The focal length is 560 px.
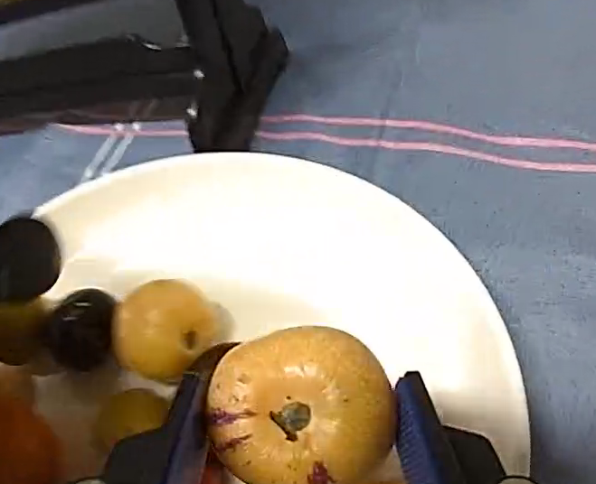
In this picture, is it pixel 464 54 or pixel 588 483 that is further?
pixel 464 54

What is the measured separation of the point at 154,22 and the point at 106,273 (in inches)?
10.58

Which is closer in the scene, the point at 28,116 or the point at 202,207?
the point at 202,207

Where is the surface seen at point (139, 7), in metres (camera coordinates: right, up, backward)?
(-0.140, 0.208, -0.447)

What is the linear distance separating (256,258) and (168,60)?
0.446ft

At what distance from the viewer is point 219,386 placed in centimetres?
11.7

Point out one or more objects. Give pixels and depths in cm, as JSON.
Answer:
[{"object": "blue striped cloth", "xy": [584, 290], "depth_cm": 18.7}, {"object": "white plate", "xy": [313, 218], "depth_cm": 22.3}, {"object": "tan pear", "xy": [303, 412], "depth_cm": 11.1}]

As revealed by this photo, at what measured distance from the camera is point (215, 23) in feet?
0.857

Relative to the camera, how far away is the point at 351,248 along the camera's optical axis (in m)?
0.211

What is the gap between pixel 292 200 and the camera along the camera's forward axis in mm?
229

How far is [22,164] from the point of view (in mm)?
334

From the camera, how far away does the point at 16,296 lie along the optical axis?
0.493ft

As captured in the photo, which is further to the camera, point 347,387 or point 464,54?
point 464,54

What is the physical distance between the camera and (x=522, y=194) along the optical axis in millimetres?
222

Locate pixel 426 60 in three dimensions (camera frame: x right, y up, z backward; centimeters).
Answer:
(7.3, 10.3, -29.9)

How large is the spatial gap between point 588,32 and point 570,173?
0.409ft

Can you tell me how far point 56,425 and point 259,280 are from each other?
10.4 cm

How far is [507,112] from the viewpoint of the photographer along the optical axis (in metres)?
0.255
